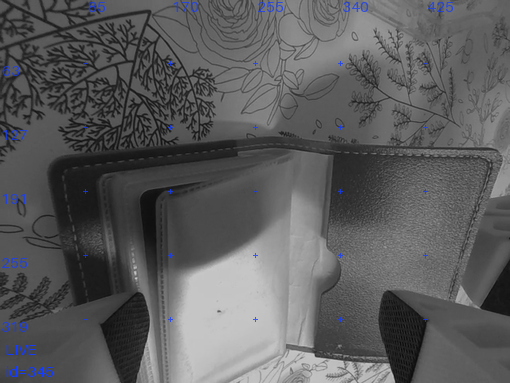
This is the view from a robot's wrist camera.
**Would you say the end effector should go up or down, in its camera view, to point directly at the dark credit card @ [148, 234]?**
up

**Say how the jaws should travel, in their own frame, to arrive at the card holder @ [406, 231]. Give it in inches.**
right: 2.2 inches, up: 0.2 inches and forward: 1.3 inches

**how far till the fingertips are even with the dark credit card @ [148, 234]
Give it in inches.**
0.3 inches

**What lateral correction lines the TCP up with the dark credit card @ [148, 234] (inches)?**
left: 1.3 inches

